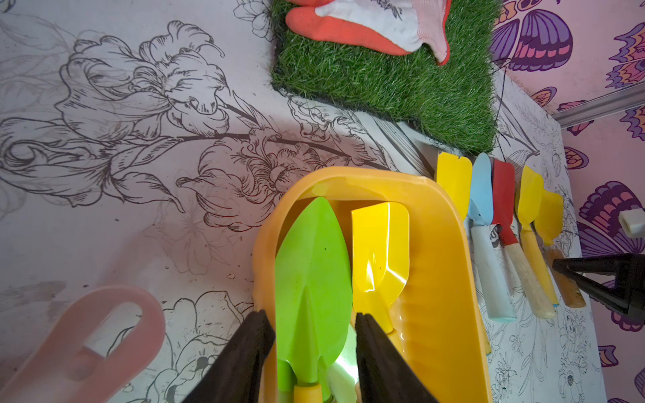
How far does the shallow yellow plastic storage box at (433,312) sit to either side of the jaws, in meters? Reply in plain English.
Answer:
Taken left-right from the claw, the shallow yellow plastic storage box at (433,312) is located 0.092 meters to the right.
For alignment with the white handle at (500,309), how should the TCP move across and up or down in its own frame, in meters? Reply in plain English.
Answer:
To center the white handle at (500,309) on the tool axis, the gripper moves 0.210 meters to the right and 0.131 meters down.
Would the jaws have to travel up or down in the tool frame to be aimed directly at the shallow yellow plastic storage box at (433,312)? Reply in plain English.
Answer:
In the gripper's frame, pointing straight at the shallow yellow plastic storage box at (433,312) requires the gripper to move down.
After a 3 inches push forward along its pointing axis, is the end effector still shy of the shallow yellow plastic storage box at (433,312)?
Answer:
no
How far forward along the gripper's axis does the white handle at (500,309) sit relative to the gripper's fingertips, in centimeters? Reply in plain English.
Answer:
Only counting the approach direction, the white handle at (500,309) is forward of the fingertip plane by 11.0 centimeters.
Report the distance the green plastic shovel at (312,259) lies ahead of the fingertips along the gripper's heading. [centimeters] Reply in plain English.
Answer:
The gripper's remaining advance to be level with the green plastic shovel at (312,259) is 3.3 centimeters.
